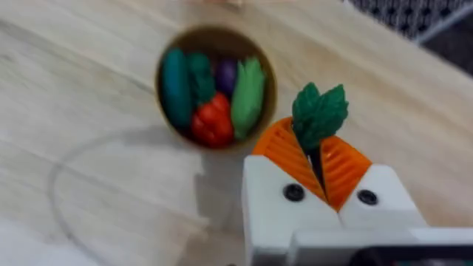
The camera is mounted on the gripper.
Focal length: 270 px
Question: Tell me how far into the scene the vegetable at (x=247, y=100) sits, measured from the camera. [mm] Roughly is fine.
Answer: 333 millimeters

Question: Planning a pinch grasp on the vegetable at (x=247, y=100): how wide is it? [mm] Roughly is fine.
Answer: 37 millimeters

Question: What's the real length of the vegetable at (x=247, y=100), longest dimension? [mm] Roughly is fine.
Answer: 108 millimeters

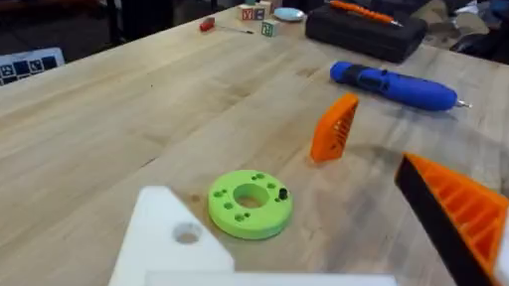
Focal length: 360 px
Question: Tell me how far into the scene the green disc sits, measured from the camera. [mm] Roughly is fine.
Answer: 353 millimeters

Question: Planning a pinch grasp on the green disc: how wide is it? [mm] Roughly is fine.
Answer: 86 millimeters

